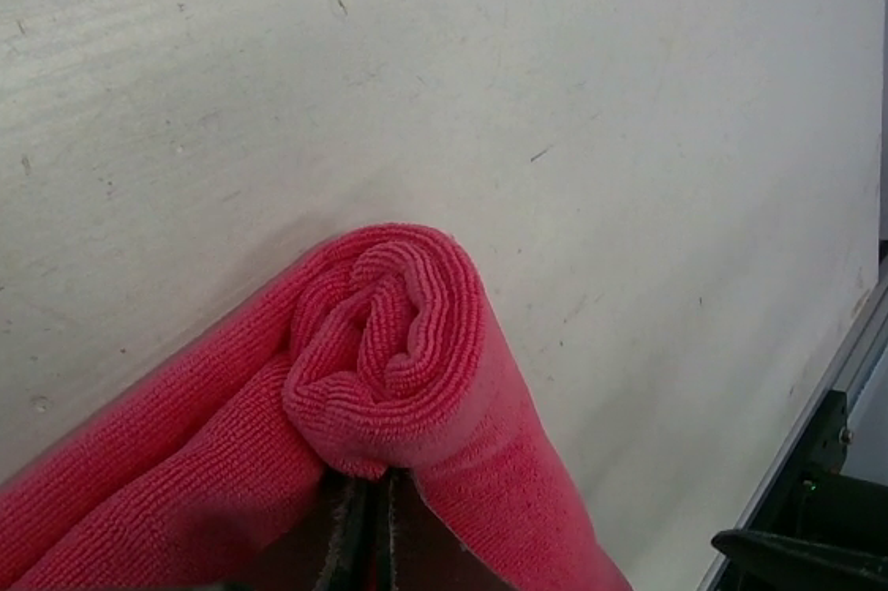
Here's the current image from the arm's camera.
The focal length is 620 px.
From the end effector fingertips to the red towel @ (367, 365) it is 3.8 centimetres.
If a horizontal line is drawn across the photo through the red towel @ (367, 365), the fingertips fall below it.
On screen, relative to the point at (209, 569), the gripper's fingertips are higher.
